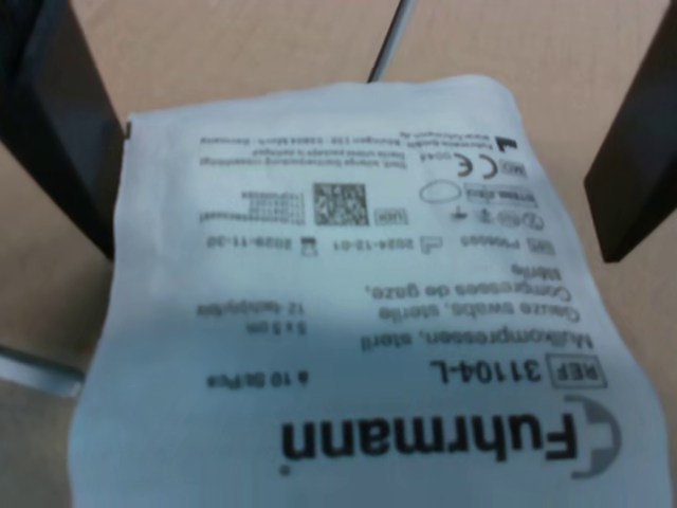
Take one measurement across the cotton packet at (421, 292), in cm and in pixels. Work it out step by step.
Real size ~ 6.9 cm
Endpoints: (112, 292), (598, 292)
Size in the image = 598 - 112 = 486 px
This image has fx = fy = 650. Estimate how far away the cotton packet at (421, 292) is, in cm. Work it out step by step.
Depth = focal length * real size / size in the image = 650 * 6.9 / 486 = 9.2 cm
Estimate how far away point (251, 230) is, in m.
0.09
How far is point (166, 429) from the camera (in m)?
0.08
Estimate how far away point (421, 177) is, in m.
0.10
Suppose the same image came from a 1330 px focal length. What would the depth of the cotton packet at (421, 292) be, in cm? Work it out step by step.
Depth = focal length * real size / size in the image = 1330 * 6.9 / 486 = 18.9 cm
